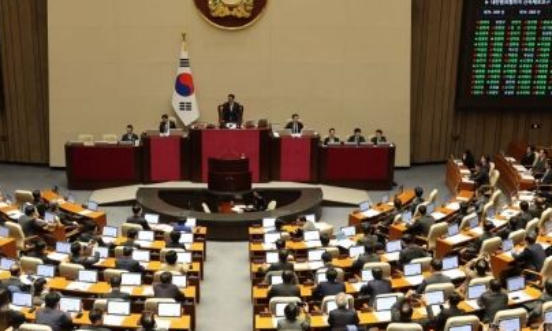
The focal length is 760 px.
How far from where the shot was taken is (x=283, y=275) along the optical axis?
35.5 ft

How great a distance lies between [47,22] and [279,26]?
6.24 meters

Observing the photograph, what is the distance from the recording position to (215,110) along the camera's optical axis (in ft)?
69.4

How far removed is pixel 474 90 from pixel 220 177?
766 centimetres

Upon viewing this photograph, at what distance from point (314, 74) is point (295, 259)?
29.4ft

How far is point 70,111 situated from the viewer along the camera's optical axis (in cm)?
2070

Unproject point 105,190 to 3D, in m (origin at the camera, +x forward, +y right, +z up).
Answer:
(18.86, -4.24, -0.63)

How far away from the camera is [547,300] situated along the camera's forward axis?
10.2m

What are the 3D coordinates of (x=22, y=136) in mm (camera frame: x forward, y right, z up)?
(21419, -7171, 832)

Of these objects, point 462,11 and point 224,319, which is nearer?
point 224,319

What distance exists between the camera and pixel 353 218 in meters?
15.9

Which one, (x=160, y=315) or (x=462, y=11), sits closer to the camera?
(x=160, y=315)

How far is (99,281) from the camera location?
11.7 metres

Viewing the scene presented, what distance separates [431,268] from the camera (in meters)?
12.0

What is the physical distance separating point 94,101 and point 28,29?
2.67 metres

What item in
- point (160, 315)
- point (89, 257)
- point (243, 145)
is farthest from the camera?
point (243, 145)

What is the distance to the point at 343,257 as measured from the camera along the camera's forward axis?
13299mm

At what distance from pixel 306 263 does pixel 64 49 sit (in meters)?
10.9

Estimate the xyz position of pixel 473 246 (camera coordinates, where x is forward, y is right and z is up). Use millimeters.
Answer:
(13285, 3404, -1410)

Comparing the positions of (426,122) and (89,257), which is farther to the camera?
(426,122)

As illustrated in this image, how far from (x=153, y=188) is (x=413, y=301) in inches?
359

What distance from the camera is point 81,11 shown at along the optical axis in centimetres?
2022

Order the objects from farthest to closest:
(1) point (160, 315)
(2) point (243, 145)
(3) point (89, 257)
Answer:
(2) point (243, 145)
(3) point (89, 257)
(1) point (160, 315)
